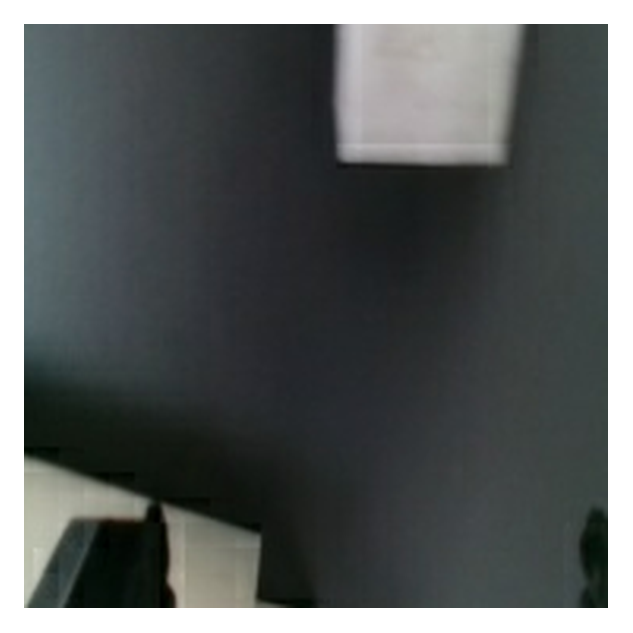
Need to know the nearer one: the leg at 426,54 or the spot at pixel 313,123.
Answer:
the leg at 426,54
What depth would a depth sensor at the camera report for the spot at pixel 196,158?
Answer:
11.9 cm
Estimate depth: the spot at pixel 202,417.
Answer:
13.5 cm
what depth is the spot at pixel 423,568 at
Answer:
14.8 cm
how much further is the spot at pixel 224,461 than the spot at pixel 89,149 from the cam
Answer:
2.0 cm
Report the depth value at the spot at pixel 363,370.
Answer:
13.2 cm
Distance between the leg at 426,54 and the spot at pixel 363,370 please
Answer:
5.8 cm
